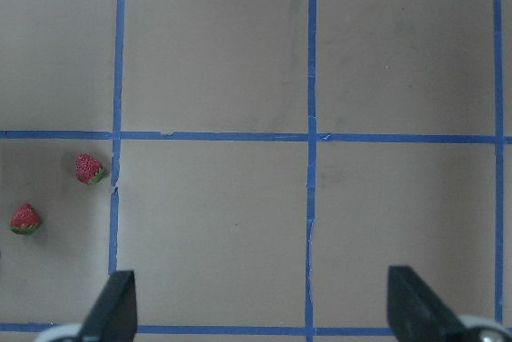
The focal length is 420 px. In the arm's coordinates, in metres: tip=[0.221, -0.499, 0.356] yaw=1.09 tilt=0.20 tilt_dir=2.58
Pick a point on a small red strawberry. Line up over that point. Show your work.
Small red strawberry: at (89, 172)
Spot straight below the gripper: (236, 203)
Gap right in the image ~ -0.172 m
Gap up in the image ~ 0.043 m
Image right, in the arm's axes = (cos(yaw), sin(yaw)) = (cos(1.09), sin(1.09)) = (0.462, 0.887)
Image up, in the arm's axes = (-sin(yaw), cos(yaw)) = (-0.887, 0.462)
Move = gap right * image right + gap up * image up = -0.172 * (0.462, 0.887) + 0.043 * (-0.887, 0.462) = (-0.118, -0.133) m
Goal = tip + move = (0.221, -0.499) + (-0.118, -0.133) = (0.103, -0.632) m
Distance to move = sqrt((-0.118)**2 + (-0.133)**2) = 0.178 m
Already lined up (within 0.02 m)? 0.178 >= 0.02, so no
